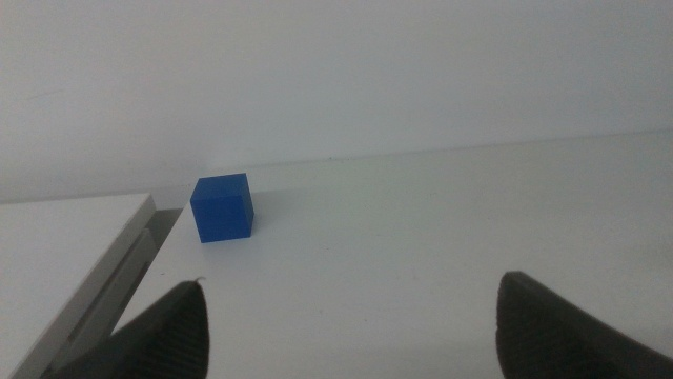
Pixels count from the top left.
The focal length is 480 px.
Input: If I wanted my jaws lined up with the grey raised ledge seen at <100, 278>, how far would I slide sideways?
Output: Left 23.0cm.
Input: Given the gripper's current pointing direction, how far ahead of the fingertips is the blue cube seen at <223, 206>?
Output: 33.0cm.
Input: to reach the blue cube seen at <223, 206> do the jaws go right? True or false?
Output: False.
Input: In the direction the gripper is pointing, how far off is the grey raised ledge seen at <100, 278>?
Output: 30.0cm.
